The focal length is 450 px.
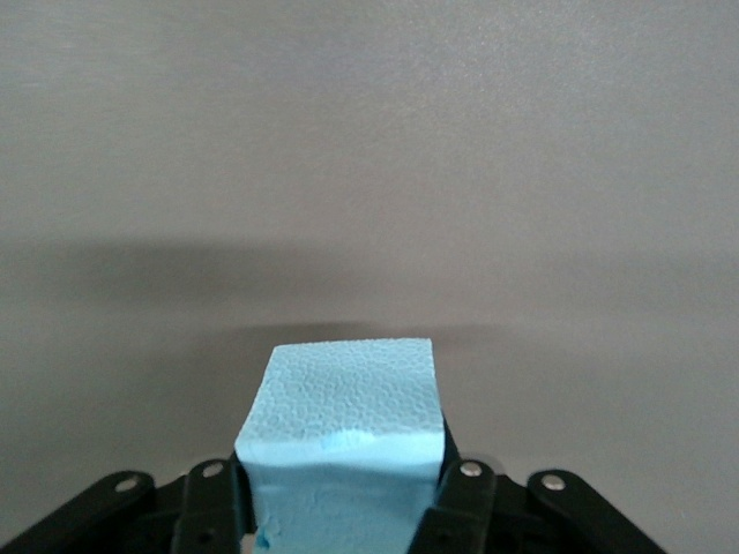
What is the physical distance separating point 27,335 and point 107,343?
0.039 m

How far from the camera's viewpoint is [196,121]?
202 mm

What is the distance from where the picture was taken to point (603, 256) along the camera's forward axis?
23.5 centimetres

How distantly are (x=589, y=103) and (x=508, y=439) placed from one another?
0.186 m

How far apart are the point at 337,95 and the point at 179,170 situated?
81 millimetres

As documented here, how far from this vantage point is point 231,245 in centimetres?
21.8

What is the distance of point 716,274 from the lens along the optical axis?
24.3cm

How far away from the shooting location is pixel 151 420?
240mm

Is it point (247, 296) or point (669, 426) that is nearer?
point (247, 296)

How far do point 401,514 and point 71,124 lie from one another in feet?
0.691

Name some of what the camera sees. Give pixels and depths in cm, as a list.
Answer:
- blue block [343, 433]: 11.9 cm

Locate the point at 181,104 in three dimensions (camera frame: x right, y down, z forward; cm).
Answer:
(-8.6, -7.9, 20.0)

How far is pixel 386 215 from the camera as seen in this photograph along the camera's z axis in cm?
22.0

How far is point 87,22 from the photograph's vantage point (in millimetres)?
188

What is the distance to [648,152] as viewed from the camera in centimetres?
22.3

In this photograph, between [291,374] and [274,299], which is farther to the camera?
[274,299]

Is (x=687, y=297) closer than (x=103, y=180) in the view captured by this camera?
No

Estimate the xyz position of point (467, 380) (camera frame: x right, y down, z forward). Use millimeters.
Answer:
(52, 56, 248)
